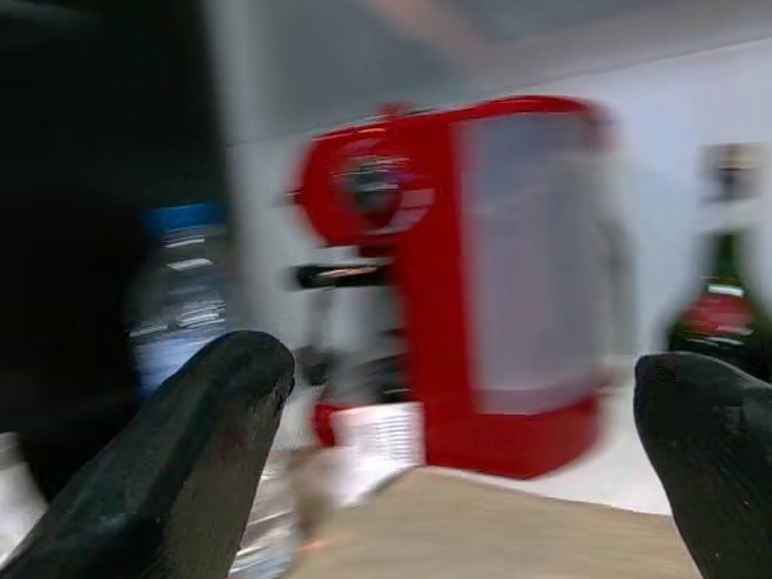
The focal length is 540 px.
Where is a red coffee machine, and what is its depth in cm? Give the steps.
Location: (470, 206)
Opposite edges: (450, 111), (450, 466)
Size in pixels = 466 - 111 = 355 px
True size ≈ 27.1 cm
Distance = focal length × true size / size in pixels = 540 × 27.1 / 355 = 41.2 cm
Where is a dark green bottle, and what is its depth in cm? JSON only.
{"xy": [727, 324], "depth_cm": 42.5}
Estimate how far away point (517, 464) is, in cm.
42.2
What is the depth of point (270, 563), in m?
0.324
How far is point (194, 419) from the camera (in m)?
0.068
